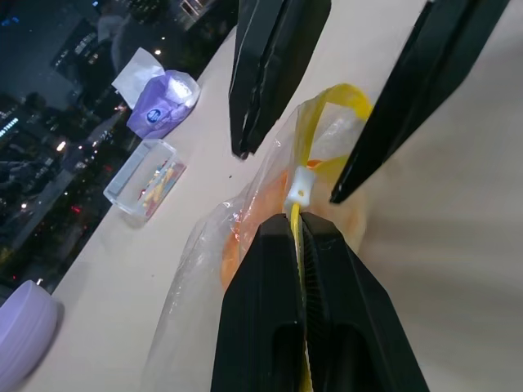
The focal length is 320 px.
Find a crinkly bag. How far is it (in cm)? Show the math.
Location: (169, 95)
Endpoints: (141, 137), (185, 72)
Size in pixels = sqrt((185 - 141)^2 + (137 - 72)^2) = 78 px
Real size ≈ 13.9 cm
Depth = focal length * real size / size in pixels = 320 * 13.9 / 78 = 57.0 cm
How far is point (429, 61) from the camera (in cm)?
7.1
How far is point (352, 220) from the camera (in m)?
0.169
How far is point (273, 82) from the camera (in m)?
0.089
